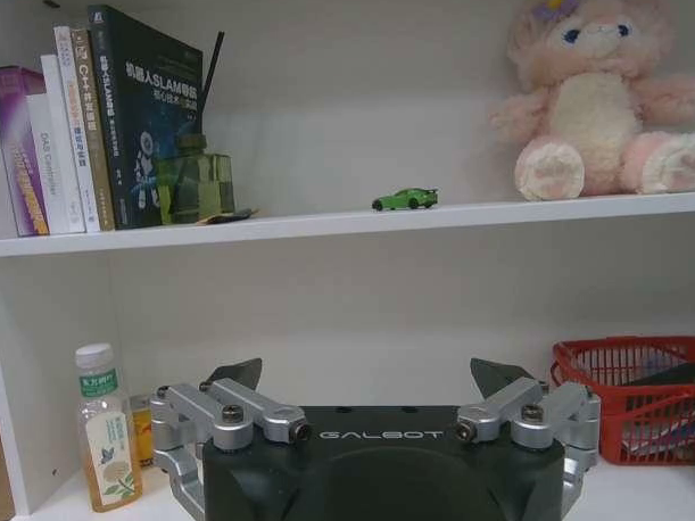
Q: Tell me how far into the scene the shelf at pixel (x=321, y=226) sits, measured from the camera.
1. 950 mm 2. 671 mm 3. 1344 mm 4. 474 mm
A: 4
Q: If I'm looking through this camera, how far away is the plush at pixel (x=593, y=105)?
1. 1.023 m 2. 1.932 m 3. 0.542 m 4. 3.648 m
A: 3
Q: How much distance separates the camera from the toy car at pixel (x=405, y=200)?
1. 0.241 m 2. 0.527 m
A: 2
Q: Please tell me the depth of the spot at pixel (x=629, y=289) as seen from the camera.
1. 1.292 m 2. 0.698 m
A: 2
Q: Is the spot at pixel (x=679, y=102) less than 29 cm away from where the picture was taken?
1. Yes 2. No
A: 2
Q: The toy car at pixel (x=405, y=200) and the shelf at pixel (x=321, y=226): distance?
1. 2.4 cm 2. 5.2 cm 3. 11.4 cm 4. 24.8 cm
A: 3
